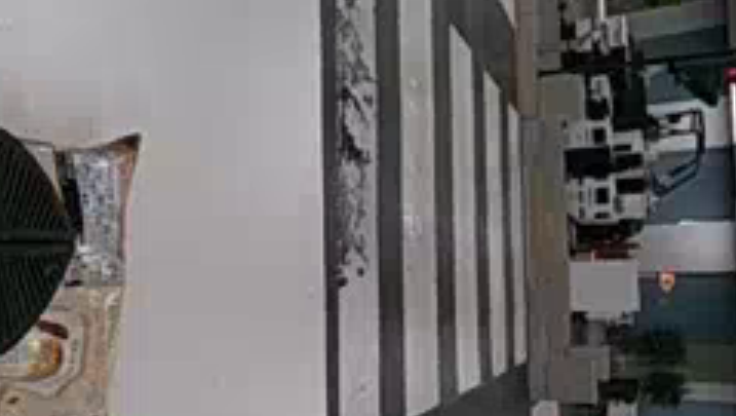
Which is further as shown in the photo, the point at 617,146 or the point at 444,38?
the point at 617,146

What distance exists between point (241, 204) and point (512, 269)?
551.3 centimetres

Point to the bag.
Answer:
[72,395]

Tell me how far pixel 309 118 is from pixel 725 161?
14.542 meters

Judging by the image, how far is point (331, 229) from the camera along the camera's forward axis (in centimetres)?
246.1

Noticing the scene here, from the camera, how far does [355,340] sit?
2626mm

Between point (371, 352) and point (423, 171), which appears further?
point (423, 171)

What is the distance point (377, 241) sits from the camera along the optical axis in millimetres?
2908

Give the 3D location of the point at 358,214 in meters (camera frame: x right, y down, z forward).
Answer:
(-0.048, 0.027, 2.725)

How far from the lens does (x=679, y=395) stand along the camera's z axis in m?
13.207

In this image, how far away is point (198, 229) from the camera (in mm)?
443

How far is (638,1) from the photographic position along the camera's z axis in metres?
13.670

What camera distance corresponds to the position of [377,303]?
2866 millimetres

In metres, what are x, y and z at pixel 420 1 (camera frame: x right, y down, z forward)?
(0.262, -1.103, 3.706)

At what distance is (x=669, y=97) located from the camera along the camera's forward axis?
1235.6 cm

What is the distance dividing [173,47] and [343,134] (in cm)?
219.1

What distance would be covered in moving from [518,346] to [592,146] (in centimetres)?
404.0
